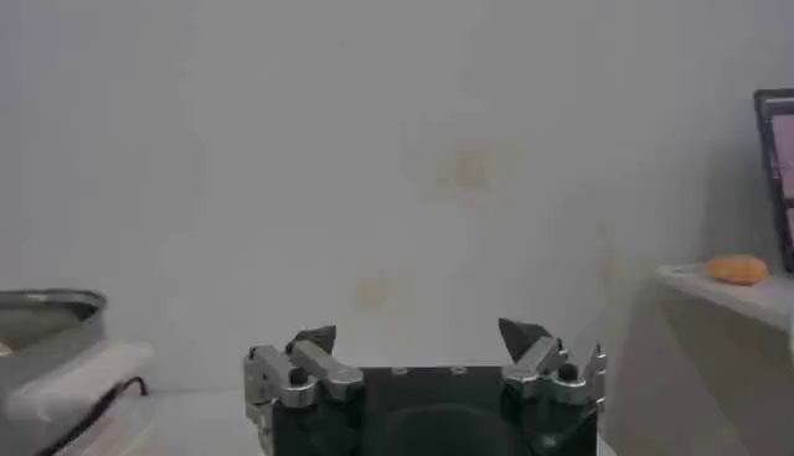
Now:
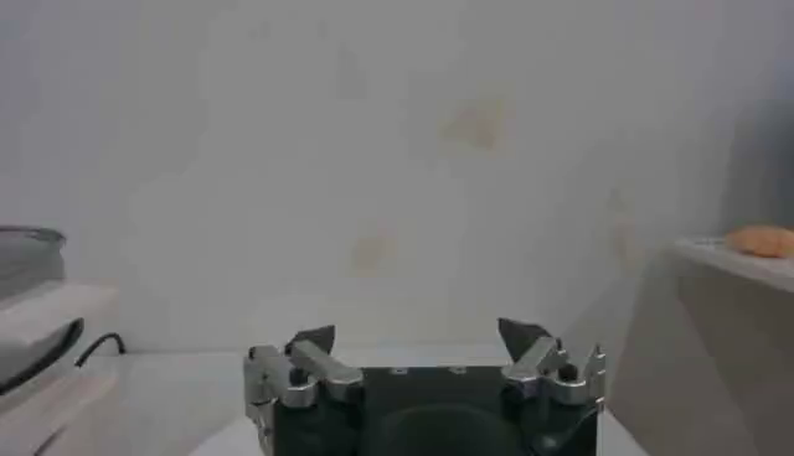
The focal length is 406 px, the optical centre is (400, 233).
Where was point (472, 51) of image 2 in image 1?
[458, 106]
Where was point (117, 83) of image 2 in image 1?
[141, 149]
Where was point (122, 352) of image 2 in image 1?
[144, 394]
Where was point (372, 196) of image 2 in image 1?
[374, 240]
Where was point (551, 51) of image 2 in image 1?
[531, 103]
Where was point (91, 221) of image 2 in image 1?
[117, 272]
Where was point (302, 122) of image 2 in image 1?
[307, 176]
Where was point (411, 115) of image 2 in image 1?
[406, 166]
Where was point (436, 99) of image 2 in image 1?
[428, 150]
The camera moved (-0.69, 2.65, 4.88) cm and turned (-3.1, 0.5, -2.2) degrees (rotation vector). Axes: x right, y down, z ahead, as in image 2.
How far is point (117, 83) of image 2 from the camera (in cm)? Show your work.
Same point in image 1: (141, 149)
Lens distortion: small
Without the rotation = (141, 149) rotated by (3.1, -0.5, 2.2) degrees = (136, 115)
Shift in y = 115 − 83 = 32 px
Pixels from centre = 115 − 233 = -118 px
Depth = (focal length × move down − pixels from centre × move ahead) / shift = (406 × 2.65 − (-118) × 4.88) / 32 = (1075.9 − (-575.84)) / 32 = 1651.74 / 32 = 51.6 cm
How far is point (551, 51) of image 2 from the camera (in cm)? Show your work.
Same point in image 1: (531, 103)
Lens distortion: small
Without the rotation = (531, 103) rotated by (3.1, -0.5, 2.2) degrees = (535, 84)
Shift in y = 84 − 51 = 33 px
Pixels from centre = 84 − 233 = -149 px
Depth = (focal length × move down − pixels from centre × move ahead) / shift = (406 × 2.65 − (-149) × 4.88) / 33 = (1075.9 − (-727.12)) / 33 = 1803.02 / 33 = 54.6 cm
